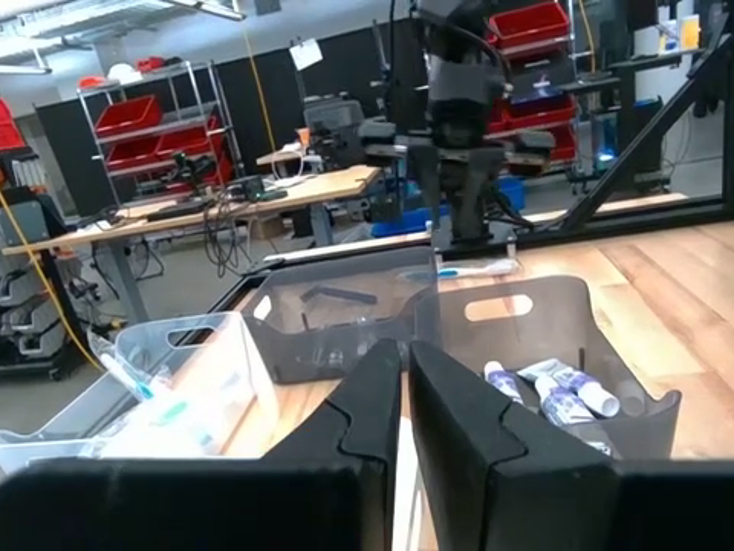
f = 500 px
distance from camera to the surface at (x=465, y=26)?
~44.1 cm
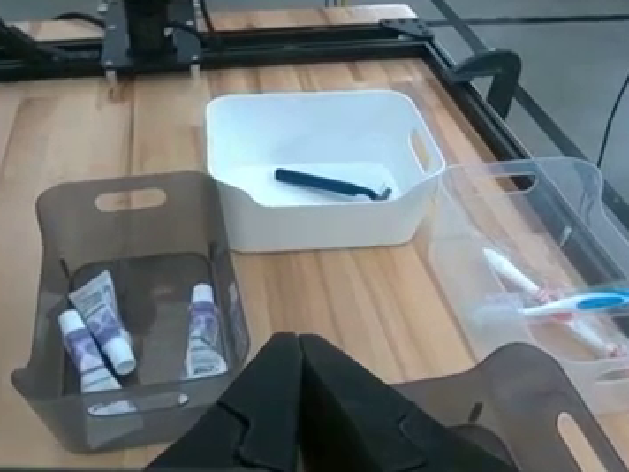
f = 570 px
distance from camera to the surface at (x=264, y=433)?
~6.5 cm
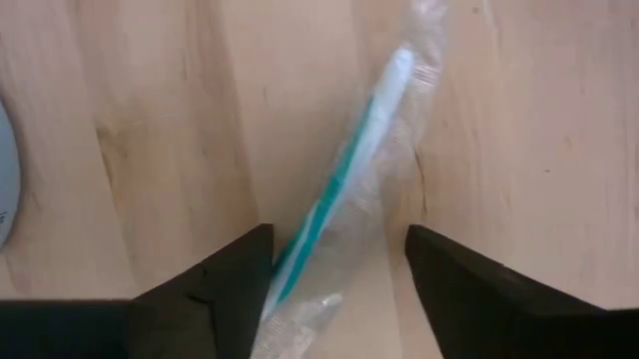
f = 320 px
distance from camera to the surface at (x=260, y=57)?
~9.9 cm
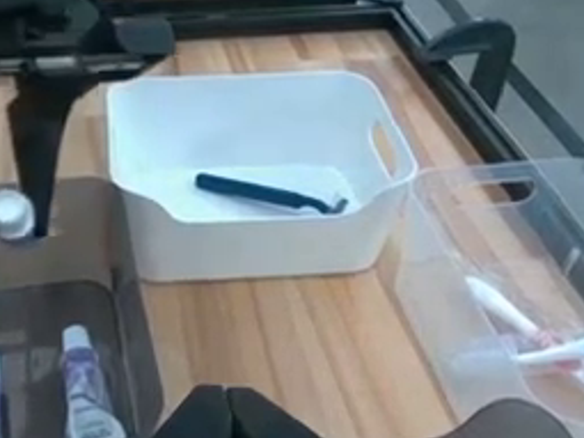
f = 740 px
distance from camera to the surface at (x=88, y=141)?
~62.5 cm
